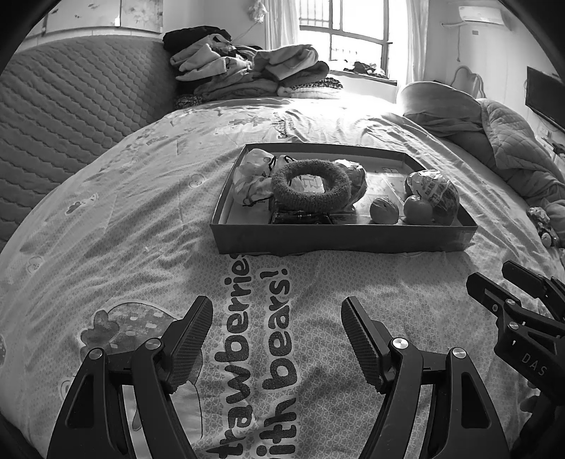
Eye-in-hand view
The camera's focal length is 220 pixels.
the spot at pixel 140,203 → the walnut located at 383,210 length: 30.8cm
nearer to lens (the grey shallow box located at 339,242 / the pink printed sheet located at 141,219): The grey shallow box
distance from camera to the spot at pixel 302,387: 11.1cm
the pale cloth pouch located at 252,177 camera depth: 23.7cm
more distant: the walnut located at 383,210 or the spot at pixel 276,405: The walnut located at 383,210
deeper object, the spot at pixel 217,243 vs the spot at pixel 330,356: The spot at pixel 217,243
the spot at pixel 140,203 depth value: 25.6cm
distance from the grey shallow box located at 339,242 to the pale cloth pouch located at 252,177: 12.1cm
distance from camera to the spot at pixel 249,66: 103.9cm
